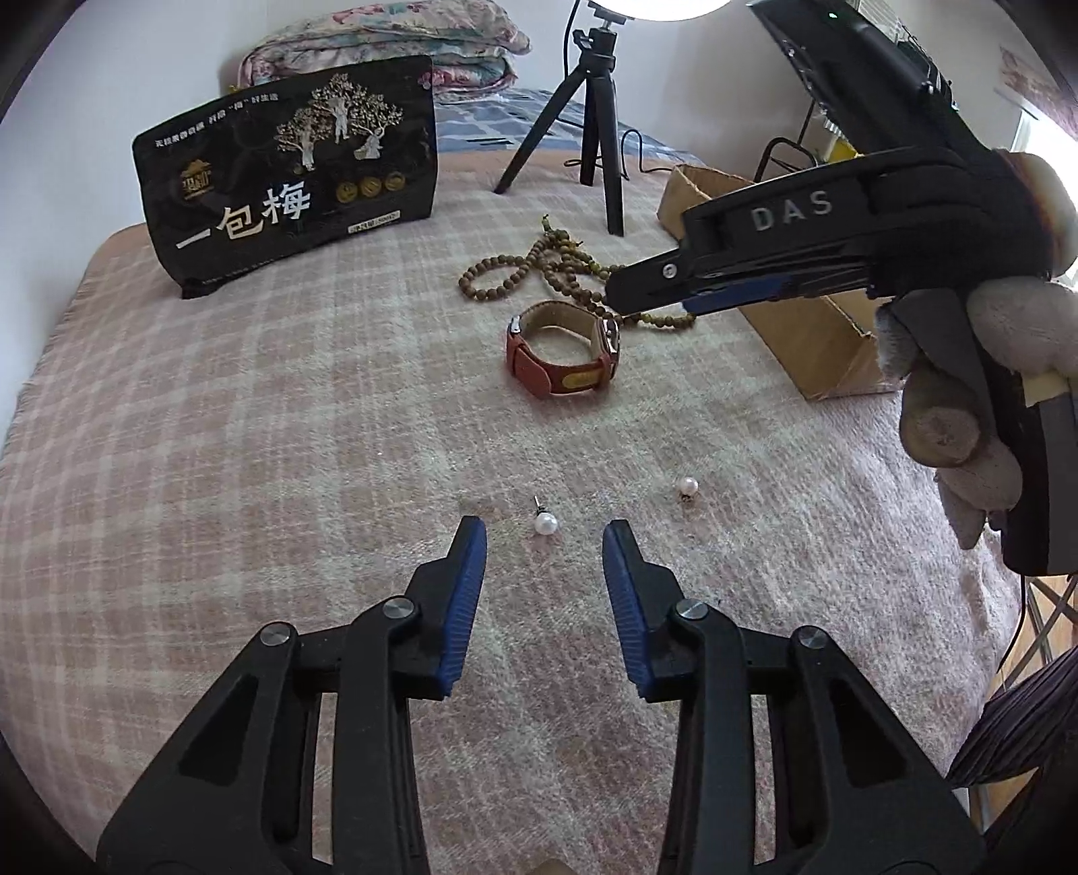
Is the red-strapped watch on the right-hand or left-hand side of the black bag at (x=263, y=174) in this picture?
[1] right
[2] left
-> 1
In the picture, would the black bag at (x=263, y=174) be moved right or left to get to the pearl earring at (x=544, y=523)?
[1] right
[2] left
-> 1
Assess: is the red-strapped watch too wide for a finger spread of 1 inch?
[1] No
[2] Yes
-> 2
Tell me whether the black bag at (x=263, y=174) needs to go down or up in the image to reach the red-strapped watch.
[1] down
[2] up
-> 1
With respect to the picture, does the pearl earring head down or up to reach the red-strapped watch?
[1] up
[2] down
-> 1
